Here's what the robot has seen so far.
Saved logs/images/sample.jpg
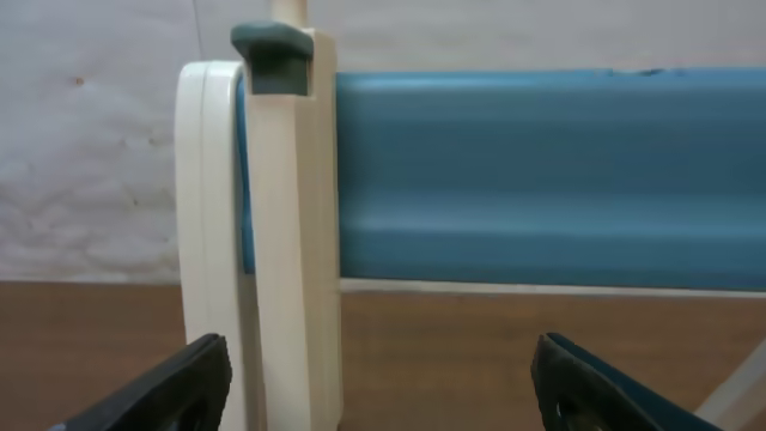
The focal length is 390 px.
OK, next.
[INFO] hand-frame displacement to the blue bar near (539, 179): right by 5.2 centimetres, up by 2.3 centimetres and forward by 4.9 centimetres
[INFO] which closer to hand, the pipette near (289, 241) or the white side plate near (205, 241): the pipette
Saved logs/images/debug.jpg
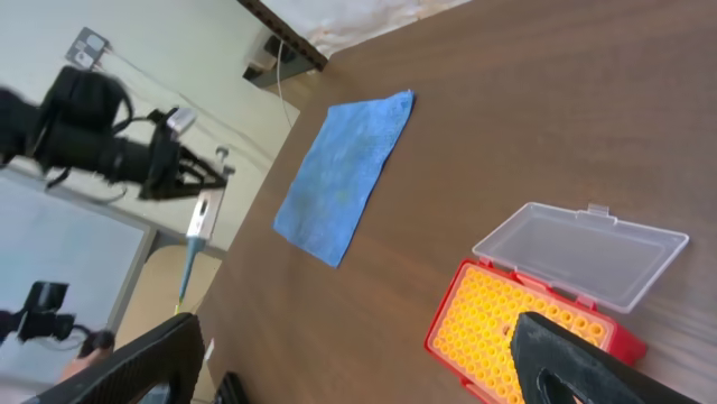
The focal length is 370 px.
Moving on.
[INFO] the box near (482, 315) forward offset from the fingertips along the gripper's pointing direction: 13.2 centimetres
